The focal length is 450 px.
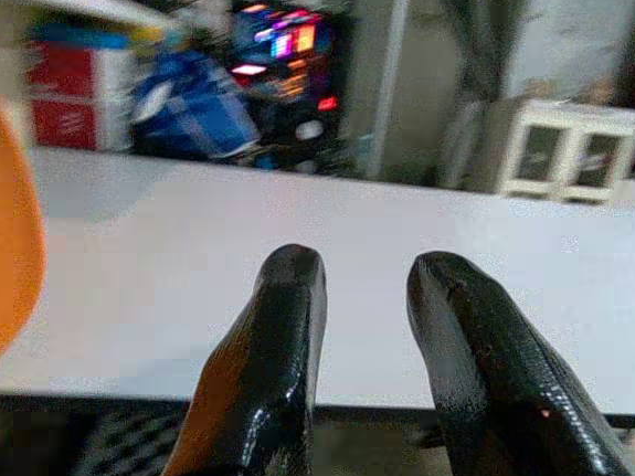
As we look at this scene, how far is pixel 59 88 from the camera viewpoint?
91.4cm

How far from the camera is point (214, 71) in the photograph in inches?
40.90

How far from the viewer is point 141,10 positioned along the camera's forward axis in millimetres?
983

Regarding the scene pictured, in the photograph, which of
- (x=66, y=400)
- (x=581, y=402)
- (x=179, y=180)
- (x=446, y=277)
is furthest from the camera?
(x=179, y=180)

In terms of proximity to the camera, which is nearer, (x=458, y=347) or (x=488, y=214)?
(x=458, y=347)

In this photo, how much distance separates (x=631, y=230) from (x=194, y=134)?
0.916m

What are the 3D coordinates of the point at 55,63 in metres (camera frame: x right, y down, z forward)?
(-0.521, -0.348, 0.902)

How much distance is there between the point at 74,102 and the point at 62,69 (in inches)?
2.58

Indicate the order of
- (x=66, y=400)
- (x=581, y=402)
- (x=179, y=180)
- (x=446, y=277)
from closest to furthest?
(x=581, y=402) < (x=446, y=277) < (x=66, y=400) < (x=179, y=180)

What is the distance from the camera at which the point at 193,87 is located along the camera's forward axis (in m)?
1.007

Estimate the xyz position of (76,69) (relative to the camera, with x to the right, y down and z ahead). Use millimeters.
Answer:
(-481, -339, 904)

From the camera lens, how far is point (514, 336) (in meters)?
0.067

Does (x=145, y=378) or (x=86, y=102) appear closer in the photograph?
(x=145, y=378)

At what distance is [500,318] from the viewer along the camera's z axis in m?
0.070

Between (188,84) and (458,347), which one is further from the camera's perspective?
(188,84)

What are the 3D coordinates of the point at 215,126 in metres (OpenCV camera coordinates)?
(-0.226, -0.249, 1.004)

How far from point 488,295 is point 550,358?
0.048 ft

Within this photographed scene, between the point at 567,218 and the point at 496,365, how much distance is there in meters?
0.938

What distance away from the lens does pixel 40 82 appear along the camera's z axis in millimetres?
910

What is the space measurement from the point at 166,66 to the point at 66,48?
187 millimetres

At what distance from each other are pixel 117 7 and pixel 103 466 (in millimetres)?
845

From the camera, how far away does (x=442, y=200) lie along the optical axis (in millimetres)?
882

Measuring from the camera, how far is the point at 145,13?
0.992 m
